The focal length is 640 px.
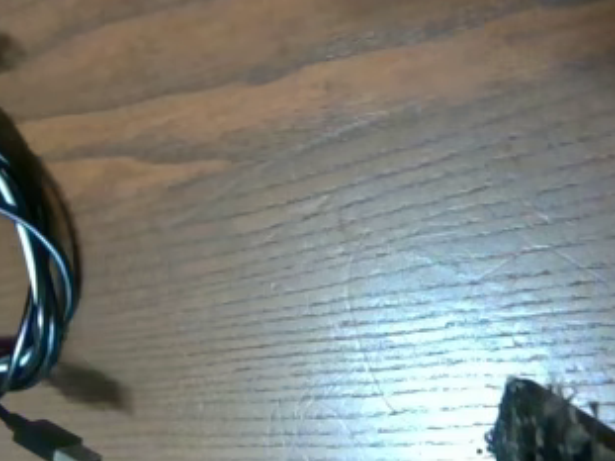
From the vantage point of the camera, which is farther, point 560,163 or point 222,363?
point 222,363

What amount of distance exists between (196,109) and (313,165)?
39 millimetres

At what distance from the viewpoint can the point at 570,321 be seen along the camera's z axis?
0.17 metres

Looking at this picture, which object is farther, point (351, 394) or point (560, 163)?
point (351, 394)

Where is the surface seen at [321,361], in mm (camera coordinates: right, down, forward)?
(4, 40, 197)

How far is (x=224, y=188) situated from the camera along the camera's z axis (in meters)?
0.19

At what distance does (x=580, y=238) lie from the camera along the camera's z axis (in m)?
0.16

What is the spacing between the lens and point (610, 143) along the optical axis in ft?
0.51

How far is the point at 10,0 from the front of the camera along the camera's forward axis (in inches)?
7.89

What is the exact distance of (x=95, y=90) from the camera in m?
0.20

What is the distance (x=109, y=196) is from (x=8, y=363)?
81 mm

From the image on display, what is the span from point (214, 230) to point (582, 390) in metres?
0.11

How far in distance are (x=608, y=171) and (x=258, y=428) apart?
12.9 centimetres

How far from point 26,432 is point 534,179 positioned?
0.624 ft

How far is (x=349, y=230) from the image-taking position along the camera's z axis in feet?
0.60

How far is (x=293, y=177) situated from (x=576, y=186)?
0.07 metres

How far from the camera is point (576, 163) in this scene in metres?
0.16

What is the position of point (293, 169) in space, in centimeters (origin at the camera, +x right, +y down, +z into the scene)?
(-0.4, -1.7, 18.3)

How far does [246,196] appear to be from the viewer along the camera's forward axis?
0.19 meters

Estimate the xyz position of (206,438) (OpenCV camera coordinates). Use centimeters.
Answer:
(-3.6, 7.2, 22.1)

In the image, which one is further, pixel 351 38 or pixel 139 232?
pixel 139 232
